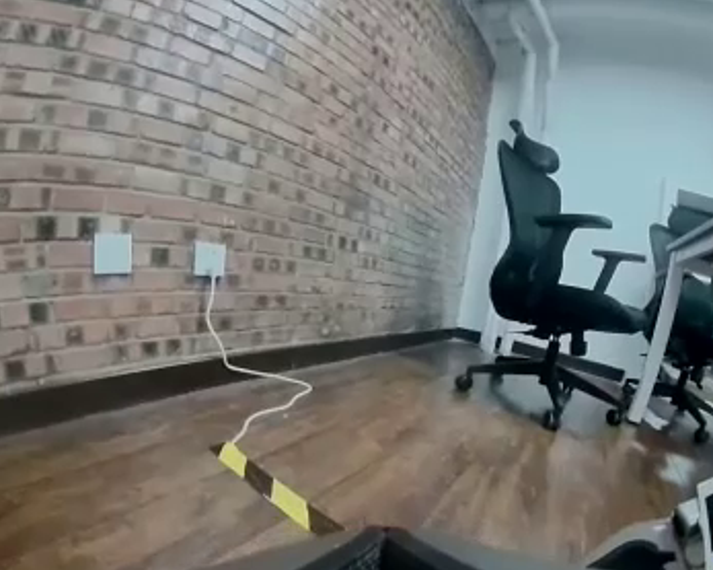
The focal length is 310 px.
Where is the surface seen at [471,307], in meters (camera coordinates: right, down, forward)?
(0.890, 0.151, 2.308)

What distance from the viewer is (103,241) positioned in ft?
2.029

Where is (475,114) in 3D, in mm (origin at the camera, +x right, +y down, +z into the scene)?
(824, -1277, 2128)

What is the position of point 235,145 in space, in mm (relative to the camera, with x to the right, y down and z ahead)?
(-338, -404, 858)

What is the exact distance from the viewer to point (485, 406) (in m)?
0.932

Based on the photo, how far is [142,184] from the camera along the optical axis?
67.8cm

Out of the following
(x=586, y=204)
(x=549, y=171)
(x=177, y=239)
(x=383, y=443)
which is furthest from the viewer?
(x=586, y=204)

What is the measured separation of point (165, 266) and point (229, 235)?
0.200 meters

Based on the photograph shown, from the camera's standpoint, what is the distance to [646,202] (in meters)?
1.574

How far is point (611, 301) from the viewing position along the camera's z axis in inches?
30.74

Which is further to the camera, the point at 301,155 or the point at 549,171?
the point at 549,171

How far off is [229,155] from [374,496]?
0.914 metres

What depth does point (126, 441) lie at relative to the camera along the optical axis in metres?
0.506

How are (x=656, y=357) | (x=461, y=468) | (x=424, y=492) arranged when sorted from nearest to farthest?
(x=424, y=492) → (x=461, y=468) → (x=656, y=357)

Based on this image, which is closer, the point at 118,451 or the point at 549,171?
the point at 118,451

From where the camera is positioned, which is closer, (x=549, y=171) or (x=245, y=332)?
(x=245, y=332)

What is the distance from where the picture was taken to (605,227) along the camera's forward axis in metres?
0.756

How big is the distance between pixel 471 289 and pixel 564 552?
6.992 ft

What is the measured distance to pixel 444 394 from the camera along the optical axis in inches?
39.92

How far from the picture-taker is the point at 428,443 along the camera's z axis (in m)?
0.646

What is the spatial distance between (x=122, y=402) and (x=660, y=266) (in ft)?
7.425

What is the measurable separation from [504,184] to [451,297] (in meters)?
1.137

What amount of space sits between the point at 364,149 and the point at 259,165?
0.513 metres
